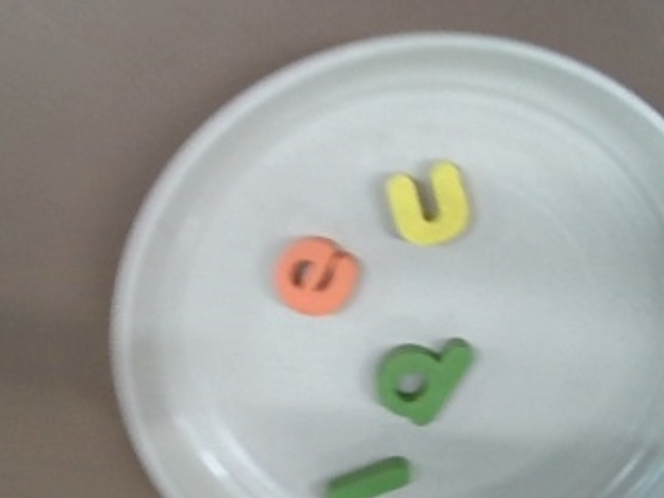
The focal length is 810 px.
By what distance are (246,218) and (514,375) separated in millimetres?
106

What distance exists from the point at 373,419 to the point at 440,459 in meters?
0.028

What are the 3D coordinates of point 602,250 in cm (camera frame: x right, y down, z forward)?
(8.7, 0.1, 26.4)

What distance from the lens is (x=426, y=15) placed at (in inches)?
10.06

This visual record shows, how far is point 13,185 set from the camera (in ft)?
0.901

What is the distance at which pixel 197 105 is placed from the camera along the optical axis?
10.46 inches

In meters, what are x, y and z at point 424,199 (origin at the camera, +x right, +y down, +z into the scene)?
(0.030, -0.016, 0.265)

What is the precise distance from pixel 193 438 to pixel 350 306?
0.072m

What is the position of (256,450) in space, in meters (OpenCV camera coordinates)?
(-0.027, 0.073, 0.287)

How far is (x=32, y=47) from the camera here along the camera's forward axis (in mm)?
263

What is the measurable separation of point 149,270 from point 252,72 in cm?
7.1

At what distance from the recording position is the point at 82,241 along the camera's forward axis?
279 millimetres

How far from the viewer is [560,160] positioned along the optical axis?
0.256 m

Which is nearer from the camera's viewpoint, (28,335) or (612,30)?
(612,30)

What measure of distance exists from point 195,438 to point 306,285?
0.221ft

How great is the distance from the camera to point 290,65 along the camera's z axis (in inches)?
10.28

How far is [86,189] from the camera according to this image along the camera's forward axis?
0.274 m

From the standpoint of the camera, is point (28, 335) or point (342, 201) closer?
point (342, 201)

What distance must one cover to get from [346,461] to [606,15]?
0.171 meters

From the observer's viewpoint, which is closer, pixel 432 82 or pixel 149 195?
pixel 432 82

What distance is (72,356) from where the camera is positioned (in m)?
0.289
